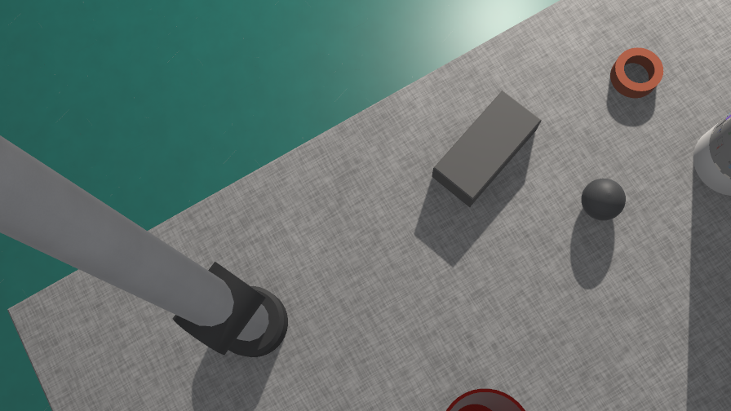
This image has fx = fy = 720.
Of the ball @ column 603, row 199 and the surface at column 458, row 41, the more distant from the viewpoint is the surface at column 458, row 41.
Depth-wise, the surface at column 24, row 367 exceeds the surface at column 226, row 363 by 75.9 cm.
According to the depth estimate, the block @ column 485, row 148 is 72.9 cm from the camera.
